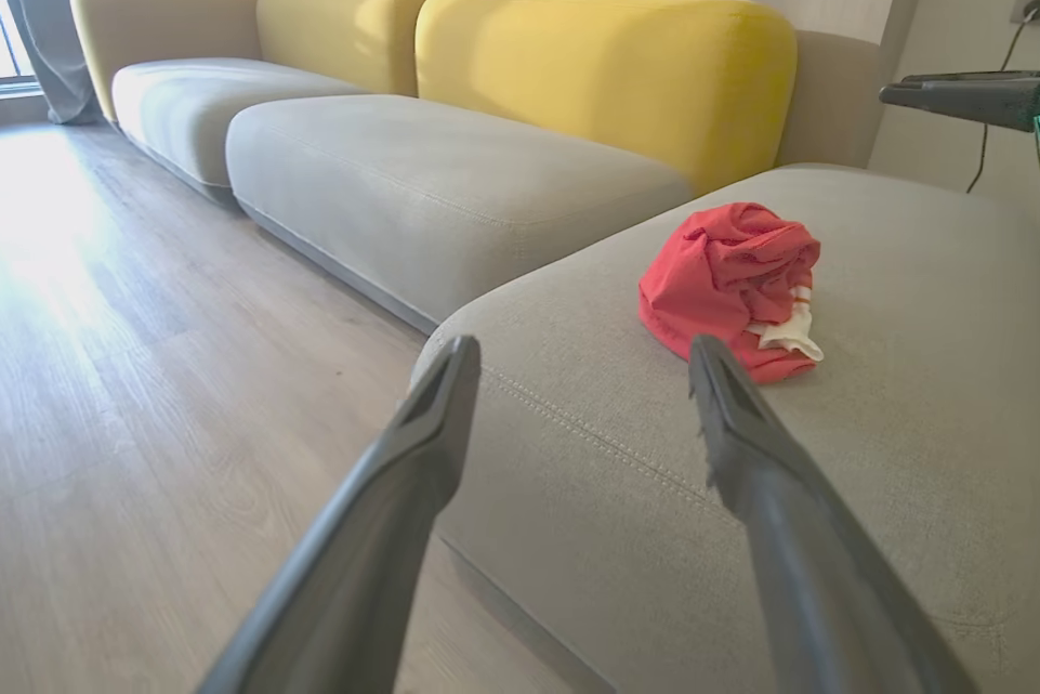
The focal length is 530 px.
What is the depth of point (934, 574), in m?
0.312
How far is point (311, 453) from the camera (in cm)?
80.8
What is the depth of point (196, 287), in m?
1.228
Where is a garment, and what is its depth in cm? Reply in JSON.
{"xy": [732, 278], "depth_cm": 41.8}
